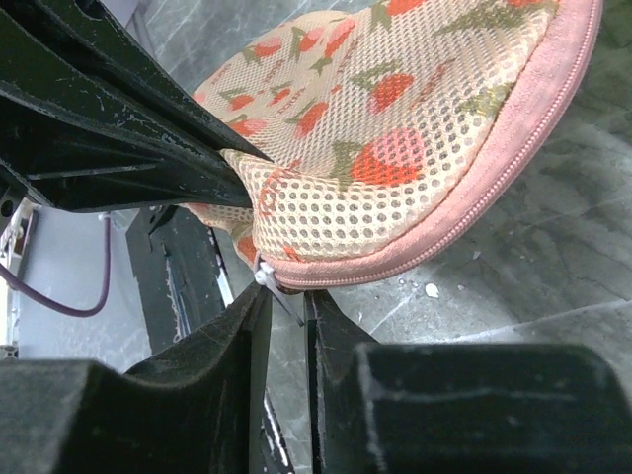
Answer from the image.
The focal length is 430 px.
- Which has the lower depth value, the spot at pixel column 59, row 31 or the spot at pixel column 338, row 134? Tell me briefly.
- That would be the spot at pixel column 59, row 31.
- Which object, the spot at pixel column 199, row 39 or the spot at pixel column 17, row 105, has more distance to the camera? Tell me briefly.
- The spot at pixel column 199, row 39 is more distant.
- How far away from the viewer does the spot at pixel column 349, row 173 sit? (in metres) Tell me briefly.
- 0.126 meters, roughly.
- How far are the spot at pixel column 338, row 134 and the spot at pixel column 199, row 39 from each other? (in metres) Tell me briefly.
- About 0.389 meters apart.
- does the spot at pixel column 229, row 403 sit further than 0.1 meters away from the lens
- no
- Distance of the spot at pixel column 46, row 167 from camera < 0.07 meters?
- no
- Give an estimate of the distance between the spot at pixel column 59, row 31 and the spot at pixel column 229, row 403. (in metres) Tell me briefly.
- I get 0.110 meters.
